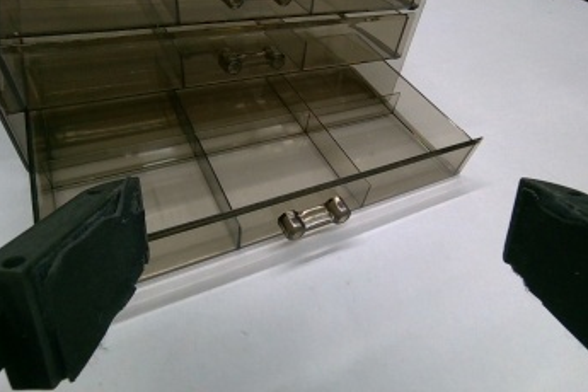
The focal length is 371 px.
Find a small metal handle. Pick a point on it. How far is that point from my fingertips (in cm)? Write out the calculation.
Where the fingertips would meet: pixel (333, 212), depth ≈ 11.4 cm
Small metal handle: pixel (312, 217), depth ≈ 17.6 cm
Ahead = object depth - fingertip depth = 17.6 - 11.4 = 6.2 cm
Right of the fingertips ≈ -0.4 cm
Down from the fingertips ≈ 0.6 cm
Straight-line distance = sqrt(ahead^2 + right^2 + down^2) = sqrt(6.2^2 + (-0.4)^2 + 0.6^2) = 6.2 cm
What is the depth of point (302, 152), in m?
0.230
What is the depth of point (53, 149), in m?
0.201
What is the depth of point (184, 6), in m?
0.167
